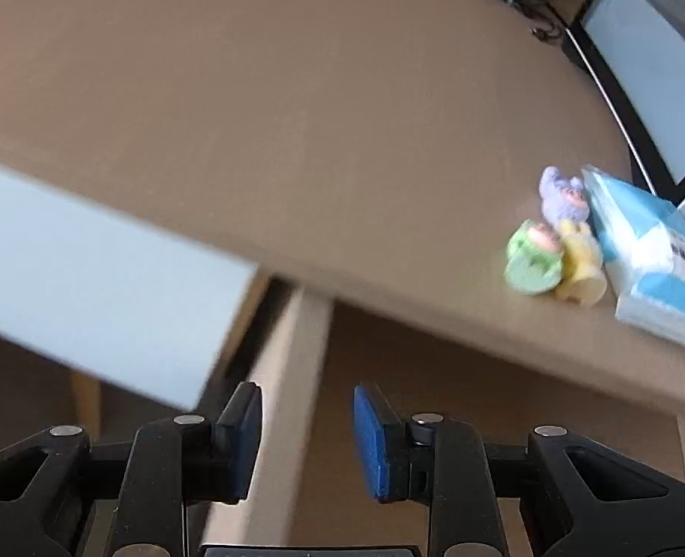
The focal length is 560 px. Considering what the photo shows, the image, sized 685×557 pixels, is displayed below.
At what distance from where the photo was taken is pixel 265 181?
0.814 ft

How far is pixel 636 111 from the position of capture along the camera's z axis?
0.42 m

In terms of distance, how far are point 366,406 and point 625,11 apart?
21.62 inches

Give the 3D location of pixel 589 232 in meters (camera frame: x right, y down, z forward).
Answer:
(0.140, -0.025, 0.290)

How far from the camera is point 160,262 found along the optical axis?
0.23 meters

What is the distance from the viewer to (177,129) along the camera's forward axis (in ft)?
0.81

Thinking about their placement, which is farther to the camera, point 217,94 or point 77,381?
point 77,381

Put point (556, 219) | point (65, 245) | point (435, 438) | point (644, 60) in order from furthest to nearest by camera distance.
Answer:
point (644, 60) > point (556, 219) > point (65, 245) > point (435, 438)

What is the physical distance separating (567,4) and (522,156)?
1.257 feet

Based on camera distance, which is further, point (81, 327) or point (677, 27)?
point (677, 27)

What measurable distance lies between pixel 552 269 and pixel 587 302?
0.126ft

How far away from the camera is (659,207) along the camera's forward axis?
1.024 feet

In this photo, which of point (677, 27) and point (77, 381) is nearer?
point (677, 27)

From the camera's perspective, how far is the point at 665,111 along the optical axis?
1.239 feet

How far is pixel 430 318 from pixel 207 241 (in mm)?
102

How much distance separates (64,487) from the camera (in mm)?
71

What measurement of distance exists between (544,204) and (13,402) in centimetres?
97.1

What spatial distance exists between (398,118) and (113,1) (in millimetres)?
198

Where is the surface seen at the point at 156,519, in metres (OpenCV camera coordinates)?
(-0.024, 0.032, 0.066)

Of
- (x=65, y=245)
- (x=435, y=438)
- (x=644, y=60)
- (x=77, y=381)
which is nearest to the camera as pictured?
(x=435, y=438)

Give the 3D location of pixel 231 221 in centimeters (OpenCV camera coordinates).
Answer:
(-4.6, -2.3, 22.5)

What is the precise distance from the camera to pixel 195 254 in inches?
8.74

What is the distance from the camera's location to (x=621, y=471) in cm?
7.7
